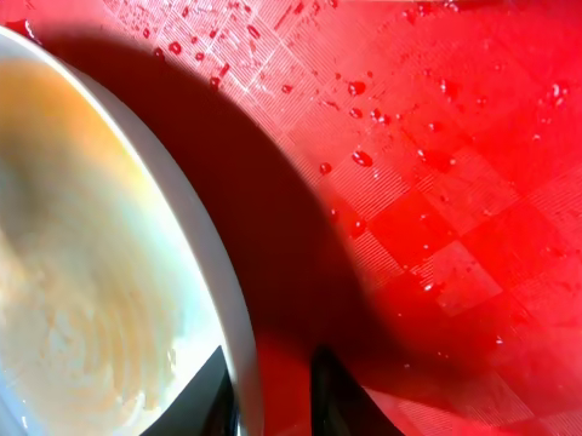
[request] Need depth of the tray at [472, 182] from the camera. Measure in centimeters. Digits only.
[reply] 6.9
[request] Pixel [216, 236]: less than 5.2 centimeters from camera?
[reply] no
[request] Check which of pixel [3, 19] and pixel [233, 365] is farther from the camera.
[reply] pixel [3, 19]
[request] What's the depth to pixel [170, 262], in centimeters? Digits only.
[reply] 9.3
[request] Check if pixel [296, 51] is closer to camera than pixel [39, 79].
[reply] yes
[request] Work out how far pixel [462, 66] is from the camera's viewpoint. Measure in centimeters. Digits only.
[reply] 6.4
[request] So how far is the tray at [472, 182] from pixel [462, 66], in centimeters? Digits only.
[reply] 1.9
